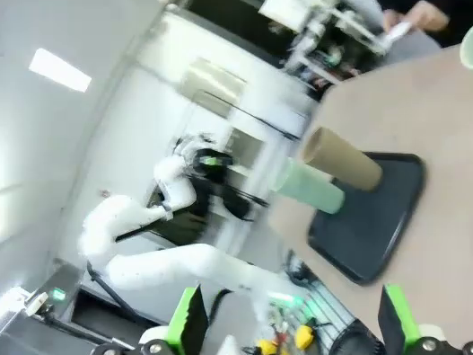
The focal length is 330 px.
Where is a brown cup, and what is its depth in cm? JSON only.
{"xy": [328, 152], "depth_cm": 60.7}
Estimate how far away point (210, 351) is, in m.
3.934
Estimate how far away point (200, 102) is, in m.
4.139
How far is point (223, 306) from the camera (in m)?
4.182
